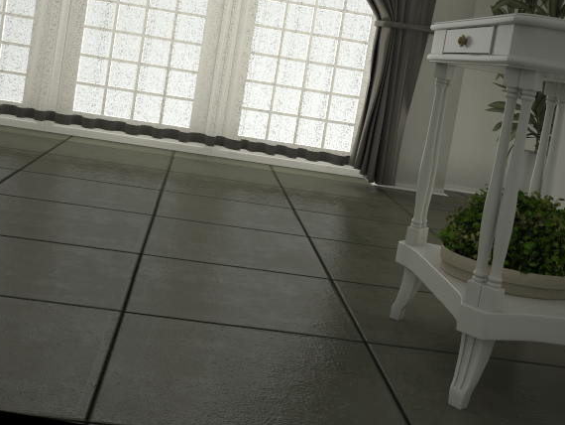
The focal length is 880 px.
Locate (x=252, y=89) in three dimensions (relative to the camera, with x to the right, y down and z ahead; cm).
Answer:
(-18, -71, 503)

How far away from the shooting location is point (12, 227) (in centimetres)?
273

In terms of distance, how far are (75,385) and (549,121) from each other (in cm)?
143

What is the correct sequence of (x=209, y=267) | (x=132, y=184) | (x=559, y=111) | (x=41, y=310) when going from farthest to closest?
(x=132, y=184) → (x=209, y=267) → (x=559, y=111) → (x=41, y=310)

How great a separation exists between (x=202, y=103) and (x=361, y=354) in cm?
317

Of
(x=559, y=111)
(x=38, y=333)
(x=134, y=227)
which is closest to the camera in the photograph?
(x=38, y=333)

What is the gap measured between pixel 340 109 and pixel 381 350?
121 inches

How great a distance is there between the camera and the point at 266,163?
5.36m

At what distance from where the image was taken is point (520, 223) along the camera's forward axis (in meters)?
1.96

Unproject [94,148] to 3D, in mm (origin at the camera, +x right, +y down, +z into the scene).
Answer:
(-1040, -355, 4838)

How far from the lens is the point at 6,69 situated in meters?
4.80

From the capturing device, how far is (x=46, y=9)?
15.8 ft

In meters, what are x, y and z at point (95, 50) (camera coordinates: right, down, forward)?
(-1.04, -0.90, 4.82)

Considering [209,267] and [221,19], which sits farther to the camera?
[221,19]

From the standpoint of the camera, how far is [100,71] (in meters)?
4.83

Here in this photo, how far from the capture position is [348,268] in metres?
2.91

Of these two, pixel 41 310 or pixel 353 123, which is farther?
pixel 353 123

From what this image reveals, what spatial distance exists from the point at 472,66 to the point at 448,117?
124 inches

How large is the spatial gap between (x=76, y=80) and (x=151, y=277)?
8.93 ft

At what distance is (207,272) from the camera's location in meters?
2.57

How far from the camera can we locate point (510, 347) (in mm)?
2316

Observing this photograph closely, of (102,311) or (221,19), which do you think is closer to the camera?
(102,311)

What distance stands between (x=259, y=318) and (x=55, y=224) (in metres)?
0.97
